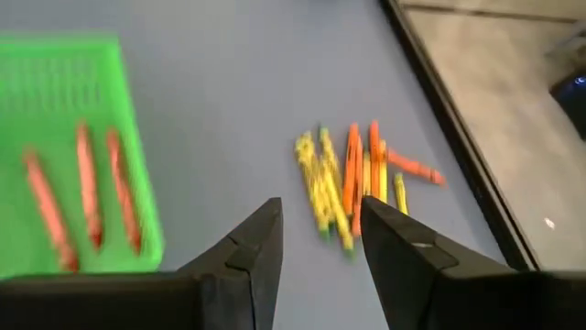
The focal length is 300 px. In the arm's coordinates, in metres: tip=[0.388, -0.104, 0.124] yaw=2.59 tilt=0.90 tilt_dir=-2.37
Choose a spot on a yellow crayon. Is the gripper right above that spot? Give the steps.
Yellow crayon: at (399, 184)
Where the gripper would land: (255, 268)
Offset right in the image: about 0.132 m
Offset up in the image: about 0.081 m
Image right, in the arm's axes = (cos(yaw), sin(yaw)) = (cos(2.59), sin(2.59)) = (-0.852, 0.524)
Image up, in the arm's axes = (-sin(yaw), cos(yaw)) = (-0.524, -0.852)
Move = offset right * image right + offset up * image up = 0.132 * (-0.852, 0.524) + 0.081 * (-0.524, -0.852) = (-0.155, 0.000) m
Goal = tip + move = (0.388, -0.104) + (-0.155, 0.000) = (0.233, -0.104) m
Distance to move = sqrt((-0.155)^2 + 0.000^2) = 0.155 m
Lined up (within 0.02 m)? 0.155 >= 0.02, so no
